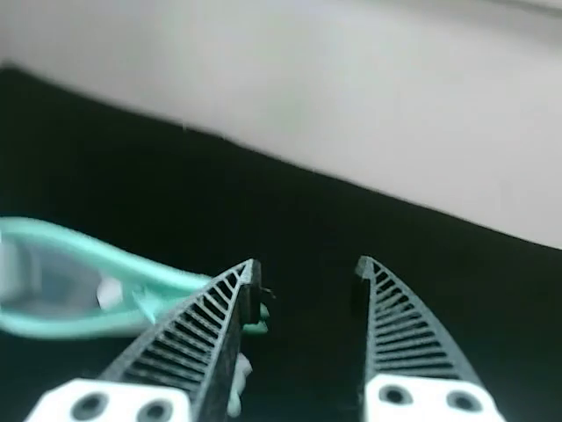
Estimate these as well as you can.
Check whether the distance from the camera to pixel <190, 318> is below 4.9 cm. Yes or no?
no

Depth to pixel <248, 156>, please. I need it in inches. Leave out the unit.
20.6

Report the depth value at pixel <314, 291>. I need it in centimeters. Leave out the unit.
39.9

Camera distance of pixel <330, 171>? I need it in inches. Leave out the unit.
20.6

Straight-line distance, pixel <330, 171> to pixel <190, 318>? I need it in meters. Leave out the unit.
0.433

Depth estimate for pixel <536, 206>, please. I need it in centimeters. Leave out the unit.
45.1

